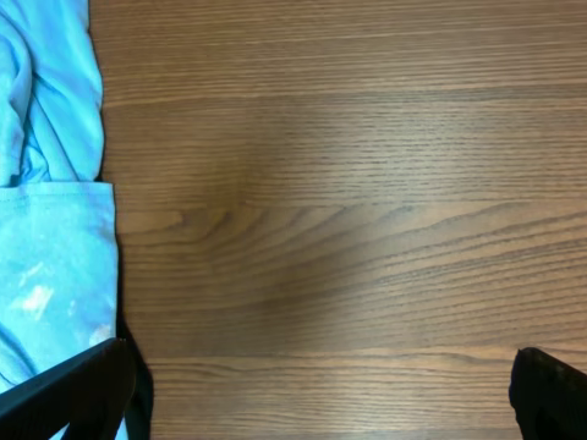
depth reading for the spot at (336, 402): 33 cm
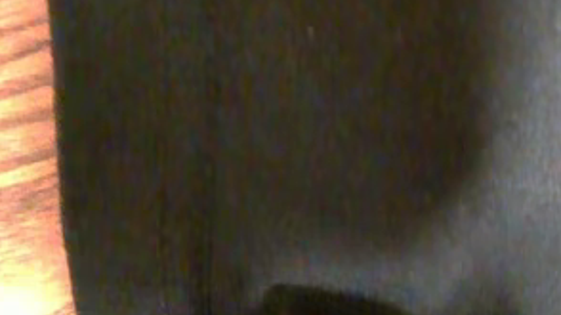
depth reading for the spot at (531, 109): 8 cm
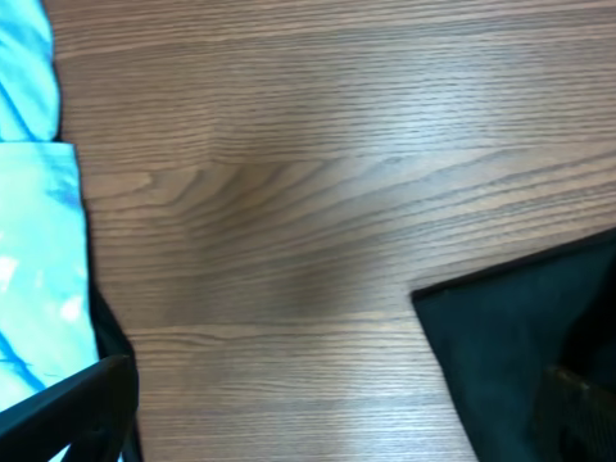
depth reading for the spot at (239, 211): 32 cm
